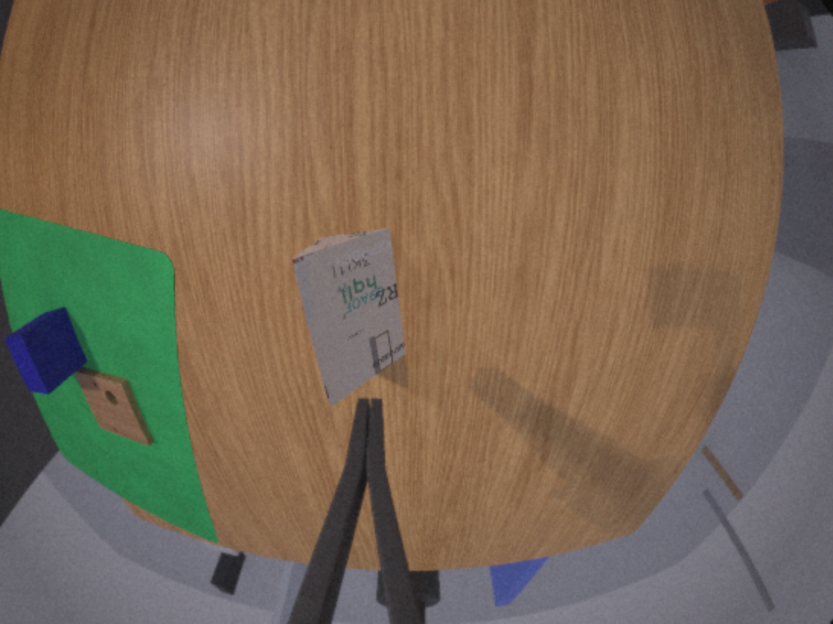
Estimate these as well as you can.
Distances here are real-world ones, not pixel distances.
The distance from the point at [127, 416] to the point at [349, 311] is 9.7 inches.
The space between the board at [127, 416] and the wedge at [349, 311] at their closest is 7.8 inches.
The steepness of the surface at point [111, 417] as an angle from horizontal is 0 degrees.
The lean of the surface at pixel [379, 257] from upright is 39 degrees.
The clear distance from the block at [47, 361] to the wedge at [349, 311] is 9.9 inches.
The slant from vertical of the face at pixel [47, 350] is 0 degrees.
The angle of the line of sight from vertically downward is 23 degrees.
